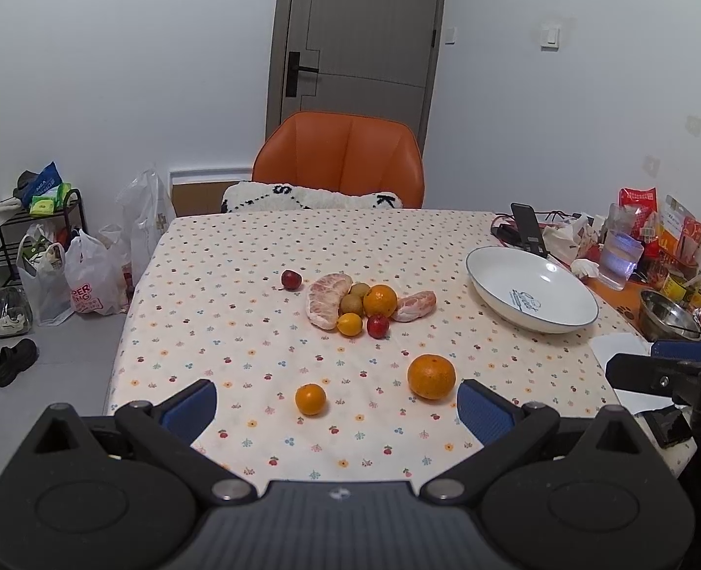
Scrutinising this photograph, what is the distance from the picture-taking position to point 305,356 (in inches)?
13.61

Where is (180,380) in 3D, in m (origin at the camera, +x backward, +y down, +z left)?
(-0.294, 0.085, 0.152)

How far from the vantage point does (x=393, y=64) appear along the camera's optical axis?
1668 mm

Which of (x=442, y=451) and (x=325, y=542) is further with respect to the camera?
(x=442, y=451)

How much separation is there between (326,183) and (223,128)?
937mm

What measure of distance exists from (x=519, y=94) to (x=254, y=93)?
3.957ft

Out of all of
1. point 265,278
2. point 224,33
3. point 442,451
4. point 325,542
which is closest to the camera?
point 325,542

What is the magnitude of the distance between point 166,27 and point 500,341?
1.84m

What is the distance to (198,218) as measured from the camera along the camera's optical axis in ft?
2.00

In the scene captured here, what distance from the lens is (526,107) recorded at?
1205 millimetres

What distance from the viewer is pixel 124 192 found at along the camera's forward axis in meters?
1.35

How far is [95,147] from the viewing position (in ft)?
4.57

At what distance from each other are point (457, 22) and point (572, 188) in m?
1.10

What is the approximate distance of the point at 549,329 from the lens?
39.0cm

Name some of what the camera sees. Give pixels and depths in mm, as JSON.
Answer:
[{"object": "red fruit", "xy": [378, 325], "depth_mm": 377}, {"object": "yellow fruit", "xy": [350, 324], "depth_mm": 373}, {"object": "table", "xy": [225, 261], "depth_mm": 483}, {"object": "small orange", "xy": [310, 398], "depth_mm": 280}, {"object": "large orange", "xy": [431, 376], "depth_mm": 300}]

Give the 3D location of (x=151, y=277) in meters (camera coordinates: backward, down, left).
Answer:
(-0.428, -0.011, 0.260)

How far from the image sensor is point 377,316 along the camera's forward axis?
1.263 feet

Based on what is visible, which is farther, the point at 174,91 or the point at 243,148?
the point at 243,148
